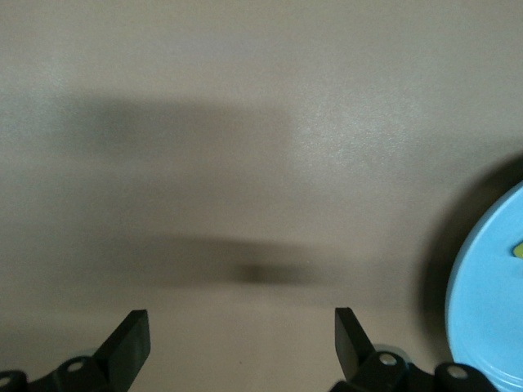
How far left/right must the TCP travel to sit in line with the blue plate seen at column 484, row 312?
right by 163mm
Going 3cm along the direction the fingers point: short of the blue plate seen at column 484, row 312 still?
yes
